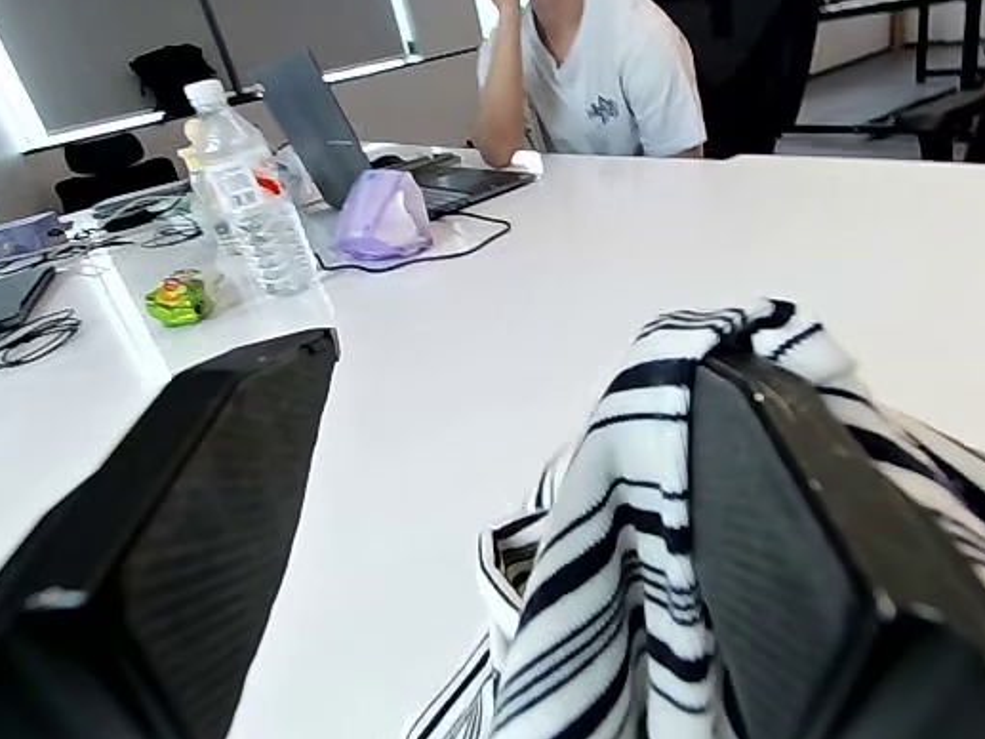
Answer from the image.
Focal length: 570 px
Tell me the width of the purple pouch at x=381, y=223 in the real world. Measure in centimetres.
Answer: roughly 10.4 centimetres
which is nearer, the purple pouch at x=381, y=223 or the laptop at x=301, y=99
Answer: the purple pouch
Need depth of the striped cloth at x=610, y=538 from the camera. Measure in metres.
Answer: roughly 0.094 metres
